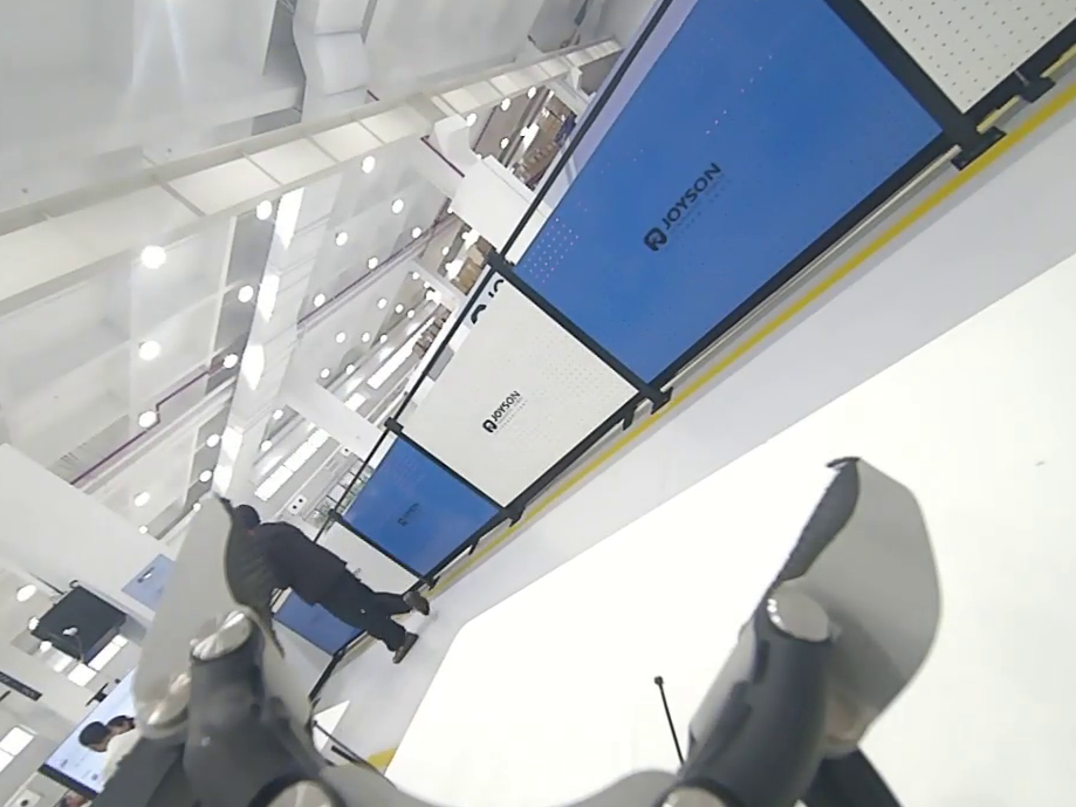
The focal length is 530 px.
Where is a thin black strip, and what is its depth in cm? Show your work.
Pixel: (500, 267)
Endpoints: (489, 255), (653, 399)
Apparent size = sqrt((653 - 489)^2 + (399 - 255)^2) = 218 px
Real size ≈ 107.5 cm
Depth = focal length * real size / apparent size = 530 * 107.5 / 218 = 261.4 cm
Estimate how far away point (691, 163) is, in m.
2.03
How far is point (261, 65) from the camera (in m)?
4.02
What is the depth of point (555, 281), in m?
2.50
